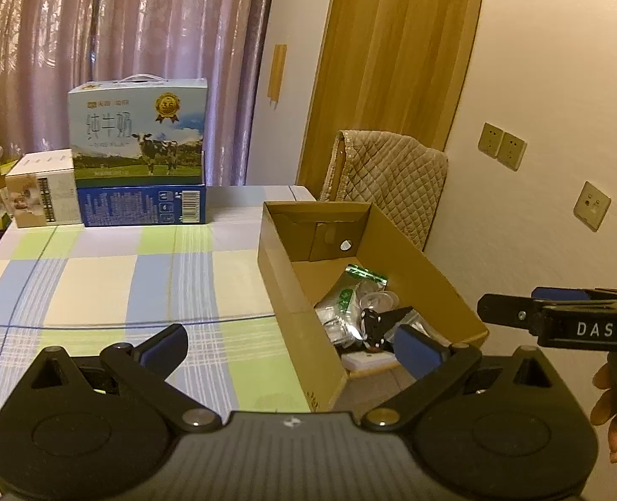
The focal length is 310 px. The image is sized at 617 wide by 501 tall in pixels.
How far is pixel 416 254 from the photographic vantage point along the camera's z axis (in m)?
0.47

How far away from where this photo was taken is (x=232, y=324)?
1.476 ft

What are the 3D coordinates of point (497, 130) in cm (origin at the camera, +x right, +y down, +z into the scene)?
(55.6, -34.7, 75.4)

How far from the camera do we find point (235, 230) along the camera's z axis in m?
0.65

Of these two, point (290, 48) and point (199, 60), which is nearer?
point (290, 48)

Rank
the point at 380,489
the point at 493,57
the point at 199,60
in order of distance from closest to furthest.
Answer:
the point at 380,489 → the point at 493,57 → the point at 199,60

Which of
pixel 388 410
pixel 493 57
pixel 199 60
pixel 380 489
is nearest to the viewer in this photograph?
pixel 380 489

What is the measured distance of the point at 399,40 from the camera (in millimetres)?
703

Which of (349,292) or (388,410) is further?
(349,292)

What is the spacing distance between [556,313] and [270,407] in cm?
32.7

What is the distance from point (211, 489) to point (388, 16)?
0.94 metres

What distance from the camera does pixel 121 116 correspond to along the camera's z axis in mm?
456

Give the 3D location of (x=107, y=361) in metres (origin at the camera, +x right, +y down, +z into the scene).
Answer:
(-0.058, 0.033, 0.074)

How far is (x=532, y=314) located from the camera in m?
0.14

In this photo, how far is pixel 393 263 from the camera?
53.1 cm

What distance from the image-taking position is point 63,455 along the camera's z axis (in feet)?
0.12

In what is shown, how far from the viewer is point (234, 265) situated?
560mm

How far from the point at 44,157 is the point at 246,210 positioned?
0.51 m

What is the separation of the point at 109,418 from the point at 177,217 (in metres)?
0.62

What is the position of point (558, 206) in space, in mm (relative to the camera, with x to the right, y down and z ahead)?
(627, -107, 598)

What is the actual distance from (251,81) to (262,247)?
116.8cm

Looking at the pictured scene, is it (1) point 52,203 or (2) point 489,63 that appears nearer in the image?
(1) point 52,203

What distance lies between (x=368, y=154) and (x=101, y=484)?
88.1 centimetres
